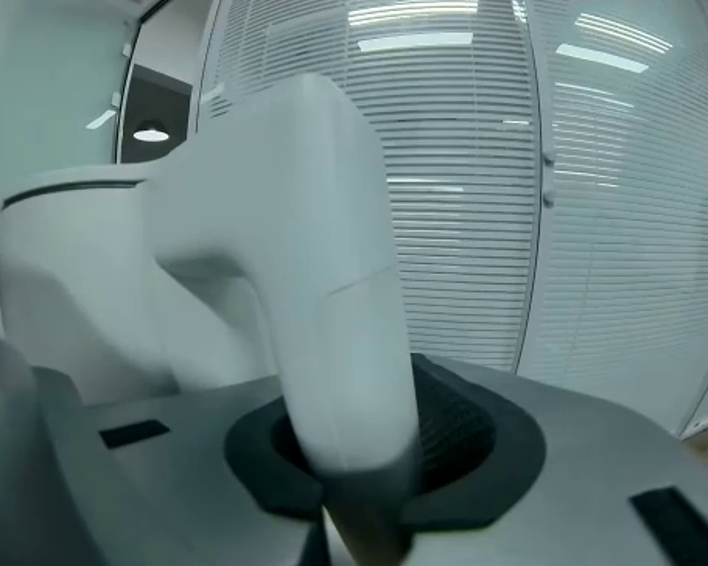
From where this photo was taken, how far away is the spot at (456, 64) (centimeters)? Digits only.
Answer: 39.8
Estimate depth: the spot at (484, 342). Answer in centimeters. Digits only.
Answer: 60.1
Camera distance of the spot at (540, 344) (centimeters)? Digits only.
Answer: 54.0
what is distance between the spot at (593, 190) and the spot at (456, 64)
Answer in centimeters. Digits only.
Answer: 48.9
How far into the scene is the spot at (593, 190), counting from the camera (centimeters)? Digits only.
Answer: 37.2
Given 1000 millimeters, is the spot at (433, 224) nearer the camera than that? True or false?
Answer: true
